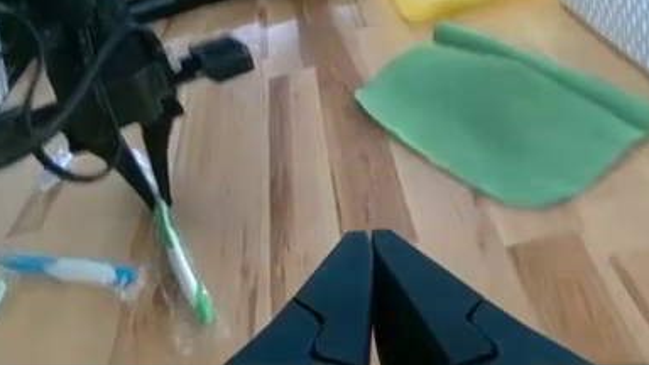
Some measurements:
The spot at pixel (x=350, y=151) sits 38.8 centimetres from the camera.
Going straight from the spot at pixel (x=460, y=311) to the spot at pixel (x=458, y=169) covers 28.2 centimetres.
In the depth comparison of the spot at pixel (x=529, y=299) and the spot at pixel (x=467, y=108), the closer one is the spot at pixel (x=529, y=299).
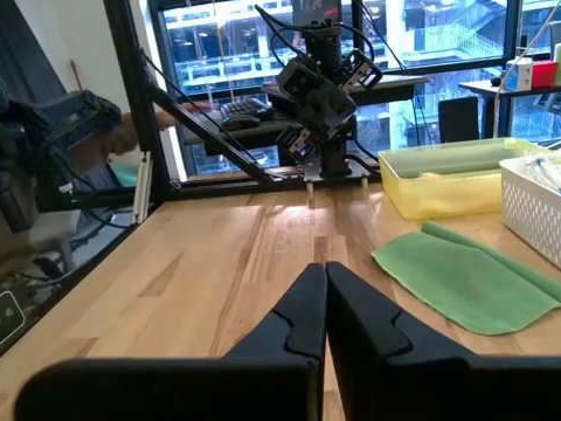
The spot at pixel (x=71, y=302) sits 46.7 centimetres from the camera.
Going straight from the spot at pixel (x=501, y=82) to the spot at pixel (x=165, y=174) covers 218.9 centimetres.
In the depth comparison of the spot at pixel (x=378, y=249) and the spot at pixel (x=165, y=174), the closer one is the spot at pixel (x=378, y=249).
